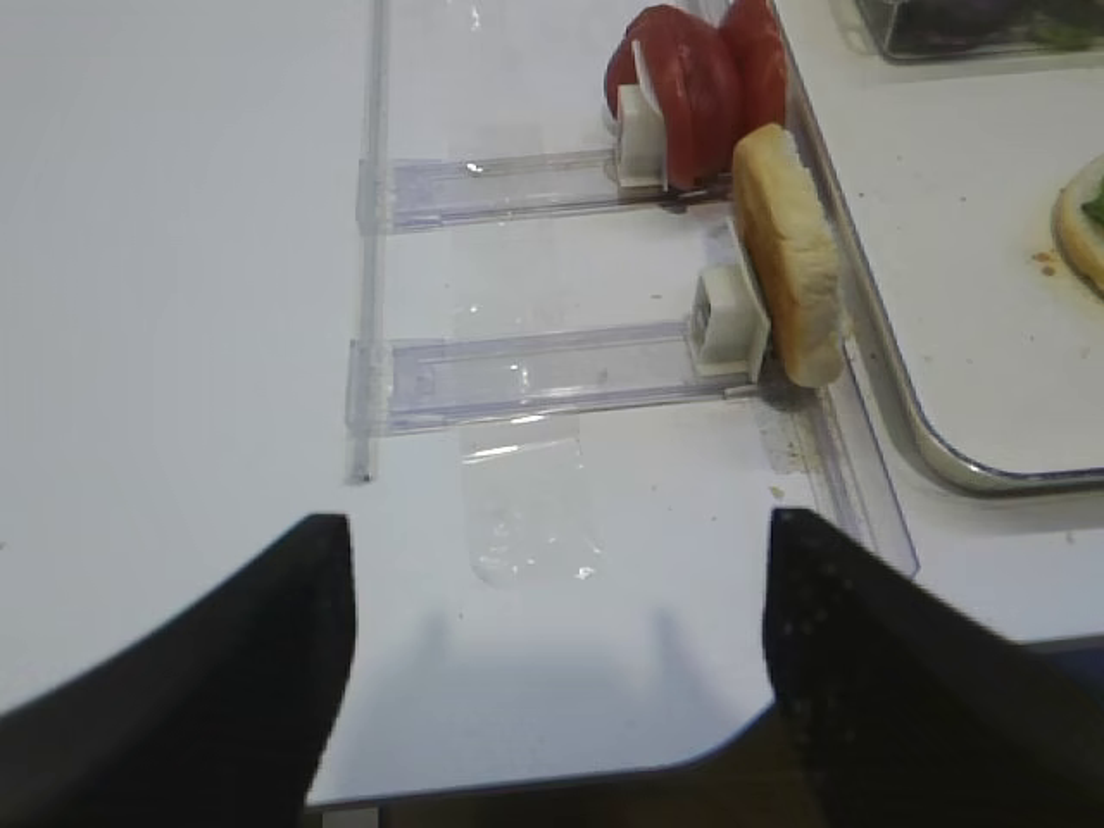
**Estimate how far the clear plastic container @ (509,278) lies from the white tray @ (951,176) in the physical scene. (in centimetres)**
19.9

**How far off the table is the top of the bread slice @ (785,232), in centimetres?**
8.7

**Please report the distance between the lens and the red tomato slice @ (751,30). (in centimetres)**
33.9

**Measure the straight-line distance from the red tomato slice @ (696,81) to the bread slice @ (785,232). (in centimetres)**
10.6

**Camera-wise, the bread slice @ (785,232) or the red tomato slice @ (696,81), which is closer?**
bread slice

